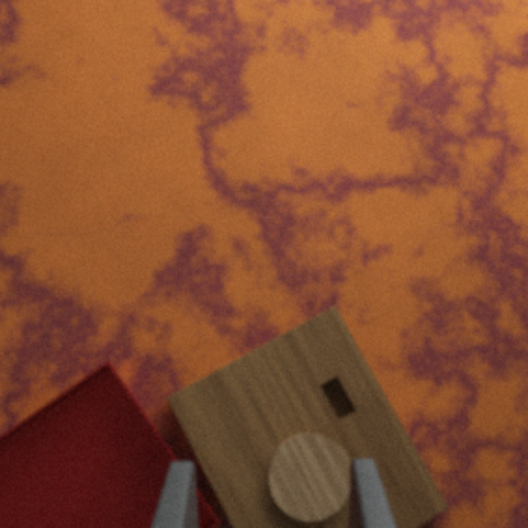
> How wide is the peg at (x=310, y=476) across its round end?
45 millimeters
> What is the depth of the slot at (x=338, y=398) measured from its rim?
10 millimeters
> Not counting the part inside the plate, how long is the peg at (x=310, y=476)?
7 millimeters
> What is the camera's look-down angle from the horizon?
76°
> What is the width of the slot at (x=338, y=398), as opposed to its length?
12 millimeters
